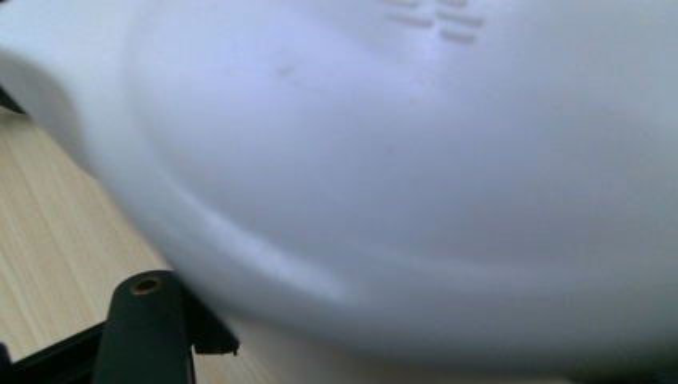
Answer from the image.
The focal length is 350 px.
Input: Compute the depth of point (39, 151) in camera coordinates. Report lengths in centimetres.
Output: approximately 22.8 centimetres
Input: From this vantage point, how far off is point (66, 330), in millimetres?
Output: approximately 163 millimetres
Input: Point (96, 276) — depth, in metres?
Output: approximately 0.179 metres
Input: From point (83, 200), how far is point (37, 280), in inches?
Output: approximately 2.0 inches
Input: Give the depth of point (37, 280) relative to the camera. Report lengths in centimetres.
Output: approximately 17.8 centimetres
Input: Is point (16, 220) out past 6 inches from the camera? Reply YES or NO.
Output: YES
